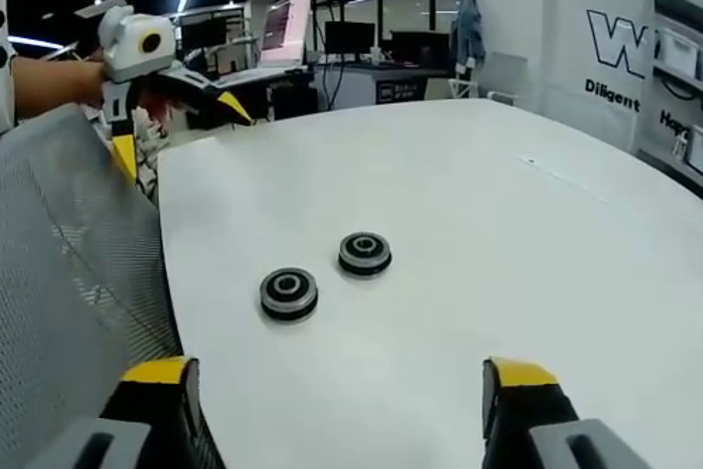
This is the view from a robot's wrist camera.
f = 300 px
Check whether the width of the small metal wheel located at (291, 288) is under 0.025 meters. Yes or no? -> no
